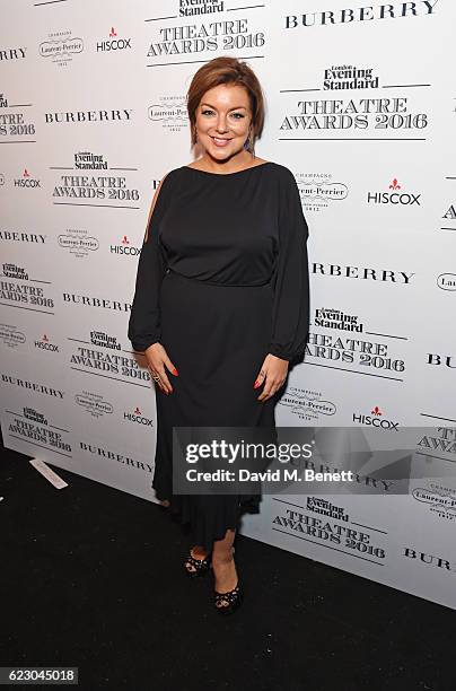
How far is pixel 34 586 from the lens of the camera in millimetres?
2127

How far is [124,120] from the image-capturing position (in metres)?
2.12

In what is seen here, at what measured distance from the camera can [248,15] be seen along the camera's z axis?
1.77 m

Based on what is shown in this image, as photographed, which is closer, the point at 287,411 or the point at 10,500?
the point at 287,411

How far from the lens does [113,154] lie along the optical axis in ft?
7.19

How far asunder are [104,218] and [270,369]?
0.96 meters

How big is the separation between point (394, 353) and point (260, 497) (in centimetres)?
67

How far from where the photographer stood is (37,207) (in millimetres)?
2490

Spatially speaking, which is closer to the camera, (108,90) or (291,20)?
(291,20)

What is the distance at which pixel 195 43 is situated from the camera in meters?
1.89

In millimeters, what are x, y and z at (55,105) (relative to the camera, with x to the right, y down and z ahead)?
(-646, -900, 2273)

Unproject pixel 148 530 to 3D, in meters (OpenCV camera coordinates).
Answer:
(-0.32, 0.74, 2.42)

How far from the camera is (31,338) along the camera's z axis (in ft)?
9.04

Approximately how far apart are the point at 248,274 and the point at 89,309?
0.99 meters

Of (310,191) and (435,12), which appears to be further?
(310,191)

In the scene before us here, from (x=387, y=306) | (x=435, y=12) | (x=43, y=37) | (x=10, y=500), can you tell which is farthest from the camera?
(x=10, y=500)

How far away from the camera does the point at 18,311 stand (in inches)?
108

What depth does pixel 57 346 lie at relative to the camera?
2676 mm

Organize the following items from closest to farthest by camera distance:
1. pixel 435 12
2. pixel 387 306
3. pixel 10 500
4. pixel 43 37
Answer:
pixel 435 12 < pixel 387 306 < pixel 43 37 < pixel 10 500

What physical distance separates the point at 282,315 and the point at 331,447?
59 cm

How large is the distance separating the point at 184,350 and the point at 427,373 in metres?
0.73

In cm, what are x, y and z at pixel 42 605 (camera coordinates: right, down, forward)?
(-62, 88, 204)

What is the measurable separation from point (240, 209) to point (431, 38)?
2.13 feet
